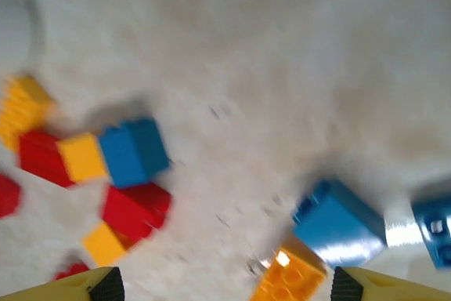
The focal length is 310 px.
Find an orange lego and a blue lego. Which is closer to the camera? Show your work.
Orange lego: pixel (290, 283), depth ≈ 19.3 cm
Blue lego: pixel (337, 225), depth ≈ 16.1 cm
Comparison: 16.1 < 19.3
Closer to the camera: blue lego
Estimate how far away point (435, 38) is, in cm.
14.9
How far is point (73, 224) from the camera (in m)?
0.300
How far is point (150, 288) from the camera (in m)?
0.279
